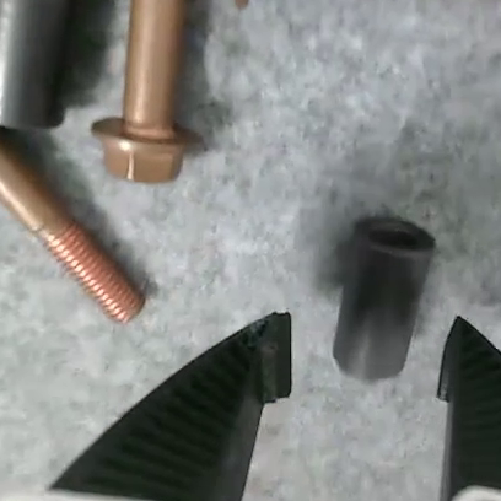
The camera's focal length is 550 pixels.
Not the length, the width: how wide is the lone black sleeve? Tell me briefly.
Probably around 1.7 cm.
Give me a length estimate for the lone black sleeve. Tell me briefly.
3.8 cm or so.
depth of the lone black sleeve
Answer in a sentence.
That's 11.8 cm.
